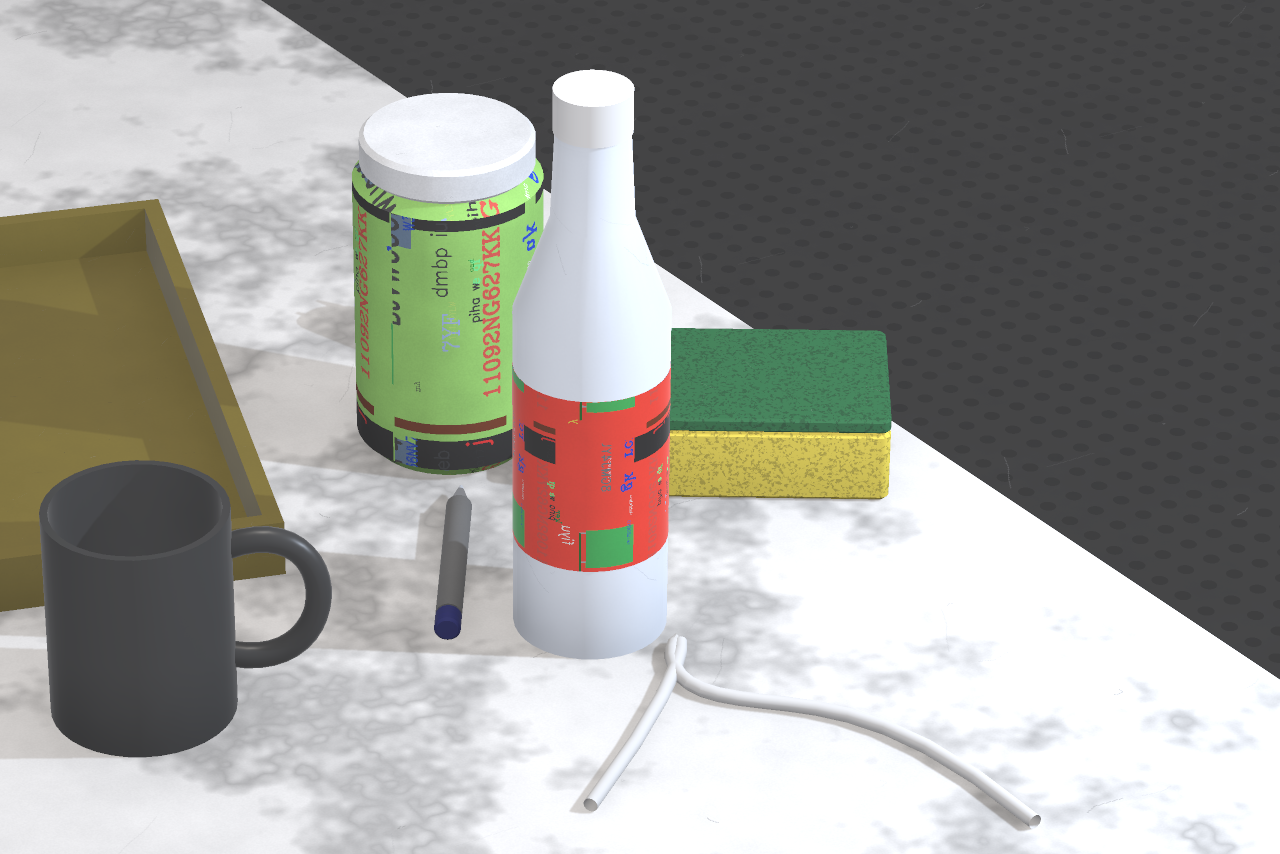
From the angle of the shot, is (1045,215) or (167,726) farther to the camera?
(1045,215)

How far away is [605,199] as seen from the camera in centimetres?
185.3

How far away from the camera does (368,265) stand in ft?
6.612

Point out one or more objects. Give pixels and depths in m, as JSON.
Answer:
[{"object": "mug", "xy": [155, 606], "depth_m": 1.846}, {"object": "jar", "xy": [441, 276], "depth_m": 2.000}]

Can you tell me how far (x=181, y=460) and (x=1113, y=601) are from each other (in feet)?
1.263

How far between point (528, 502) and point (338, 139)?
0.433 metres

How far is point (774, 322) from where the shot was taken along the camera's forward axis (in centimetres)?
338.5

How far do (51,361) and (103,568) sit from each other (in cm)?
30.2

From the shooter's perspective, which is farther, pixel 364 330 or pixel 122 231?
pixel 122 231

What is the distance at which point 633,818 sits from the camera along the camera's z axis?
184.8cm

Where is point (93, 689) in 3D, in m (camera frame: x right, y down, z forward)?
(-0.203, 0.097, 1.867)

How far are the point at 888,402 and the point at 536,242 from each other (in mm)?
156

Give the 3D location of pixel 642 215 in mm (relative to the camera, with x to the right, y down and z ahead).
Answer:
(2, -147, 3512)

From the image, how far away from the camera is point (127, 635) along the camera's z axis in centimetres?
185.1

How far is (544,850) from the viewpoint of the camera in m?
1.830

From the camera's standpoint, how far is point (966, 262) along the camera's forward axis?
3.459m

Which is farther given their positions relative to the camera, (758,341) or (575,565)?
(758,341)

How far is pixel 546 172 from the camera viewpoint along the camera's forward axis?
3.565 meters
